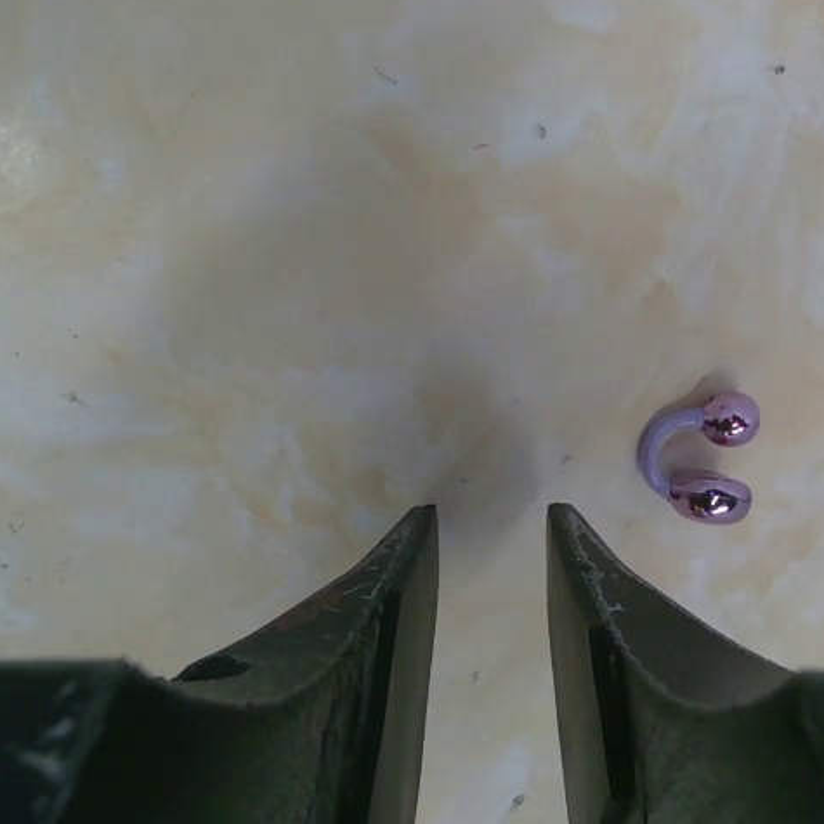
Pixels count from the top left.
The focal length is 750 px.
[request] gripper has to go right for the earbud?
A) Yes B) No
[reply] A)
